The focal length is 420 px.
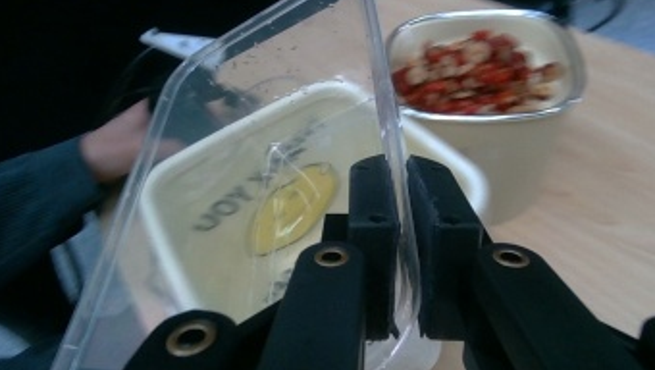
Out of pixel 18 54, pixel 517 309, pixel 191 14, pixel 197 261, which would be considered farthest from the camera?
pixel 191 14

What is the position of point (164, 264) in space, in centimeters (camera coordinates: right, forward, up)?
(-9.2, 24.5, -4.5)

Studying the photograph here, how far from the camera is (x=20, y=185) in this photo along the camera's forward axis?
0.431 metres

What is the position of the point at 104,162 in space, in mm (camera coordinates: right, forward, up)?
(-233, 453, 24)

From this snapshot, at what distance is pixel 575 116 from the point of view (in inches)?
16.64

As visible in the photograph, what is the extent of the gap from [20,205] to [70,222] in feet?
0.152

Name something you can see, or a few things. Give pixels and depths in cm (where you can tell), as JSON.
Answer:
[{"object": "glass bowl", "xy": [484, 74]}, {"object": "clear plastic lid", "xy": [235, 164]}, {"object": "white rectangular tub", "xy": [226, 232], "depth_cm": 26.1}]

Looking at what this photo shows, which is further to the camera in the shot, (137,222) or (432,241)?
(137,222)

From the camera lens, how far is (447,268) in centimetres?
7.8

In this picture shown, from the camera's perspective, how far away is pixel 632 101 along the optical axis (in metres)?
0.421

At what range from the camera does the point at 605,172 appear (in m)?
0.371

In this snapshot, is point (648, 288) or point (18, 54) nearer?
point (648, 288)

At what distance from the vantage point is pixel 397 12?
63.6cm

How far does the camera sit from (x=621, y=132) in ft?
1.305

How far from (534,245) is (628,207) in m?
0.093

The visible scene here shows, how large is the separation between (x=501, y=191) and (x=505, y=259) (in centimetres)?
27.4

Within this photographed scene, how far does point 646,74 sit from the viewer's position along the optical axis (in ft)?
1.451

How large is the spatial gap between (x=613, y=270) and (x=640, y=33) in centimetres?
160.8
